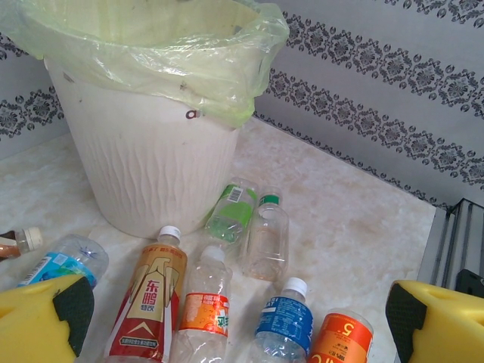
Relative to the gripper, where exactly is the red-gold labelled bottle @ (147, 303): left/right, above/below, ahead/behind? Left: 10.0 cm / down: 18.9 cm / forward: 16.4 cm.
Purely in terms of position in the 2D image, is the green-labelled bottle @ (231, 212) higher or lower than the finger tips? Higher.
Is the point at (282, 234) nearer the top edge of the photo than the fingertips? Yes.
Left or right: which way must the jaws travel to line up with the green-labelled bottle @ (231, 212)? Left.
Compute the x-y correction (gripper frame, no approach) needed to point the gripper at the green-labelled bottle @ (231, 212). Left: 1.2 cm / down: 16.4 cm.
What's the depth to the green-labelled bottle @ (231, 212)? 44.8 cm.
